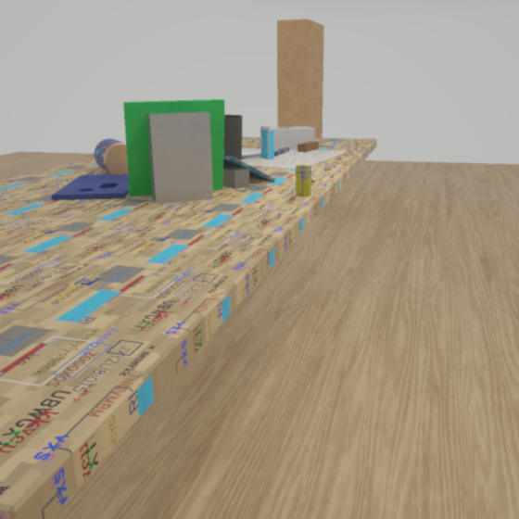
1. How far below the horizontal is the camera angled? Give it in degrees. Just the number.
18
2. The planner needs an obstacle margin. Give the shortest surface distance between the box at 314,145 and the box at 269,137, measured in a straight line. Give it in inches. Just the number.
6
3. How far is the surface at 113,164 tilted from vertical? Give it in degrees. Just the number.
0
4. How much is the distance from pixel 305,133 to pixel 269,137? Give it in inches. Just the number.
10
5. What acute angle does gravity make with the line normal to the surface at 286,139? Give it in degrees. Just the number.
90
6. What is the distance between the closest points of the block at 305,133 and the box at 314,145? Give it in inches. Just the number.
1
